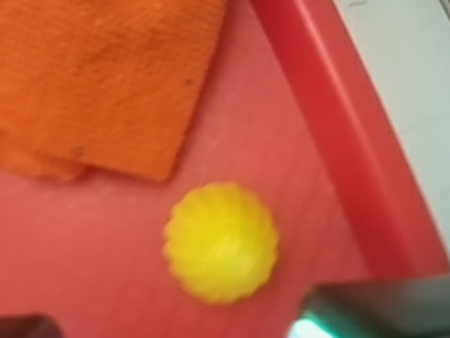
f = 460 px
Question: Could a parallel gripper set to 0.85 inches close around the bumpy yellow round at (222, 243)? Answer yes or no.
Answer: No

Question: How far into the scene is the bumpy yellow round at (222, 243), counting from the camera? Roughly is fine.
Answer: It's 0.12 metres away.

